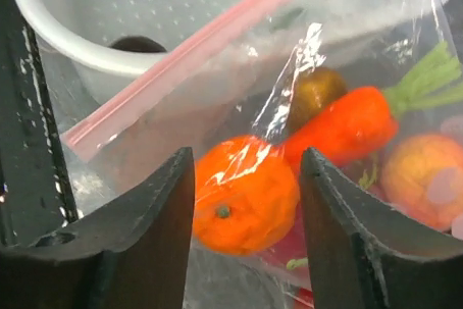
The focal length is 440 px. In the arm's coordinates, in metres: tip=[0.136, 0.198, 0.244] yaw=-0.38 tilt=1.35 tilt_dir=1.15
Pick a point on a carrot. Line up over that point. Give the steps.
Carrot: pixel (351, 130)
Going straight down, the gripper lands at: (211, 220)
Gap right in the image ≈ 0.082 m
Gap up in the image ≈ 0.055 m
Image right, in the arm's axes = (cos(yaw), sin(yaw)) = (cos(-0.38), sin(-0.38)) = (0.929, -0.371)
Image up, in the arm's axes = (-sin(yaw), cos(yaw)) = (0.371, 0.929)
Move = gap right × image right + gap up × image up = 0.082 × (0.929, -0.371) + 0.055 × (0.371, 0.929) = (0.097, 0.021) m
Goal = tip + move = (0.136, 0.198) + (0.097, 0.021) = (0.233, 0.219) m
Length of the move = √(0.097² + 0.021²) = 0.099 m
Lined up before the move (within 0.02 m)? 0.099 ≥ 0.02, so no
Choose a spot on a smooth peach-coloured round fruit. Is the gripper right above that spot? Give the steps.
Smooth peach-coloured round fruit: pixel (429, 181)
Going straight down, the gripper lands at: (211, 220)
Gap right in the image ≈ 0.134 m
Gap up in the image ≈ 0.028 m
Image right, in the arm's axes = (cos(yaw), sin(yaw)) = (cos(-0.38), sin(-0.38)) = (0.929, -0.371)
Image up, in the arm's axes = (-sin(yaw), cos(yaw)) = (0.371, 0.929)
Move = gap right × image right + gap up × image up = 0.134 × (0.929, -0.371) + 0.028 × (0.371, 0.929) = (0.135, -0.024) m
Goal = tip + move = (0.136, 0.198) + (0.135, -0.024) = (0.271, 0.174) m
Length of the move = √(0.135² + (-0.024)²) = 0.137 m
Lined up (within 0.02 m)? 0.137 ≥ 0.02, so no
